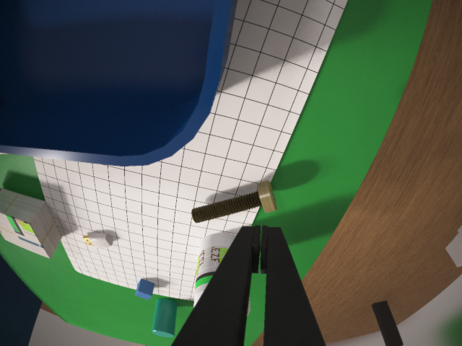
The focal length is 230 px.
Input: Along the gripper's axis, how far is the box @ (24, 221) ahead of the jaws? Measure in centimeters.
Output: 1.8 centimeters
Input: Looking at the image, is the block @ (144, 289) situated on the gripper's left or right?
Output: left
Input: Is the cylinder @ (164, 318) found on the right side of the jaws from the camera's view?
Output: nope
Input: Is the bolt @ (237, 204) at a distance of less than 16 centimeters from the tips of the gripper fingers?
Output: yep
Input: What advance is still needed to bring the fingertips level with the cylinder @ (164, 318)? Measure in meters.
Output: 0.095 meters
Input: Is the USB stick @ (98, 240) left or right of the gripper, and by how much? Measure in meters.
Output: 0.164 meters left
